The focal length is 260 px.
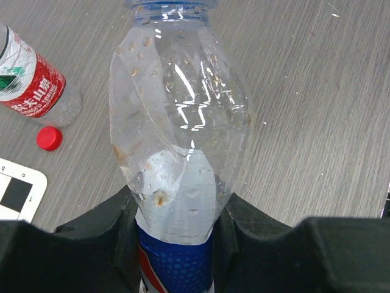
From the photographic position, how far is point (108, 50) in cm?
36.5

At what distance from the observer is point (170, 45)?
0.267 feet

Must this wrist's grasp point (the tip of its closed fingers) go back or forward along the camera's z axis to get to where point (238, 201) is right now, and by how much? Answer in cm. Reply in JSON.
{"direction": "back", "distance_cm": 4.7}

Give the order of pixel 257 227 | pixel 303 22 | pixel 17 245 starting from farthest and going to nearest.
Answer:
pixel 303 22 → pixel 257 227 → pixel 17 245

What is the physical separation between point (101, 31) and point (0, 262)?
40.9 cm

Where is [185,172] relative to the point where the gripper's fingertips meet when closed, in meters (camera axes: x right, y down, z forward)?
(0.008, -0.011, -0.070)

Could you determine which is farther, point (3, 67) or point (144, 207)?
point (3, 67)

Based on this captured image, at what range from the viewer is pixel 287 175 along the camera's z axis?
274mm

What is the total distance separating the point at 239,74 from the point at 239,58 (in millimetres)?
22

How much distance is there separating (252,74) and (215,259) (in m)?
0.251

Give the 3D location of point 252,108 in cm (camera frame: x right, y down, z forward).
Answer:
(6.4, -4.3, 30.2)

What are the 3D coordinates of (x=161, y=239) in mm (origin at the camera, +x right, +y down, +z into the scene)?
(-12, 31, 89)

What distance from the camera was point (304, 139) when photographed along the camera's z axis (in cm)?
28.2

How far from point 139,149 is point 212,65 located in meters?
0.035

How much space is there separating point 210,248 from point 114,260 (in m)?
0.041

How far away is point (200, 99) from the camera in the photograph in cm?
8.0

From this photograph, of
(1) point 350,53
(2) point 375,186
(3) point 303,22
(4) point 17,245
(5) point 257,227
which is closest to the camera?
(4) point 17,245

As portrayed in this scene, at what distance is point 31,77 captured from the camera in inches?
10.06

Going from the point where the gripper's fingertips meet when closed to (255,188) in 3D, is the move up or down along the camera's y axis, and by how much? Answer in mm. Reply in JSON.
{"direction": "down", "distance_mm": 24}

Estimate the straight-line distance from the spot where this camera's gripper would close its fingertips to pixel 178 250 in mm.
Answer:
62

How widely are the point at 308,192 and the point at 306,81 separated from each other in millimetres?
124

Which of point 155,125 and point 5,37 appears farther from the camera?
point 5,37

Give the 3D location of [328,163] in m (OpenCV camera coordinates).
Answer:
(0.133, 0.017, 0.270)

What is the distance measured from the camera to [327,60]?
0.304 meters

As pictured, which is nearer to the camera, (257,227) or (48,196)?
(257,227)

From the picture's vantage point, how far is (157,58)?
3.20 inches

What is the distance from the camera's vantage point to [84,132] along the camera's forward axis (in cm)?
33.2
